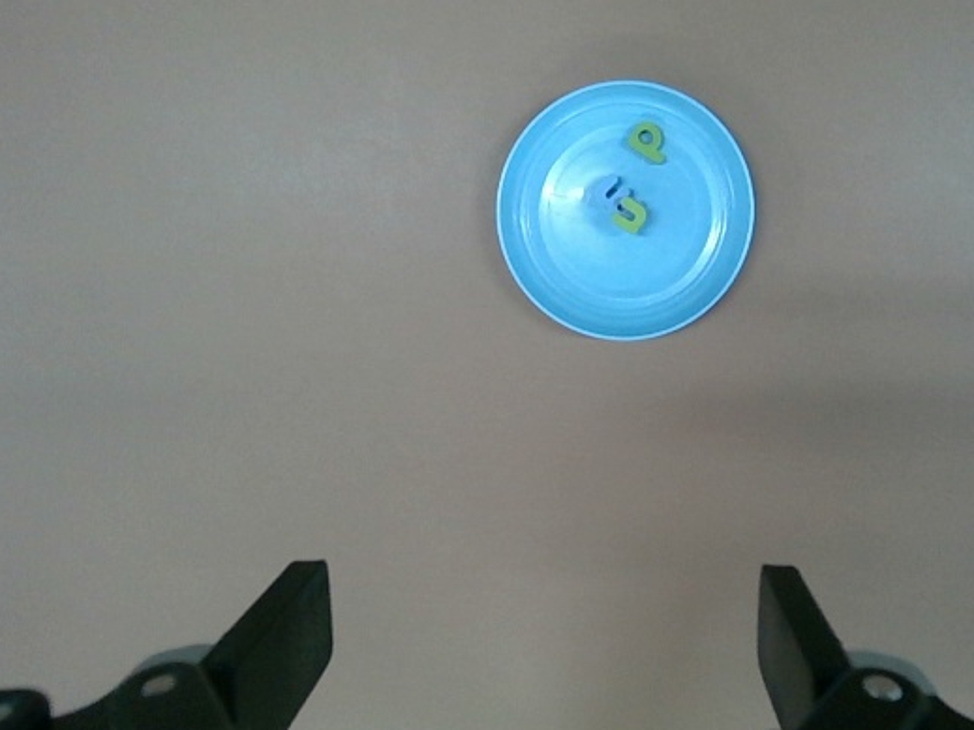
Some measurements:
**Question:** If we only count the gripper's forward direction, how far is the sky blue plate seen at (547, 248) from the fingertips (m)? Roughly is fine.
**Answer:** Approximately 0.43 metres.

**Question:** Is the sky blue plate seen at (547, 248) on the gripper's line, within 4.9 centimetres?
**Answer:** No.

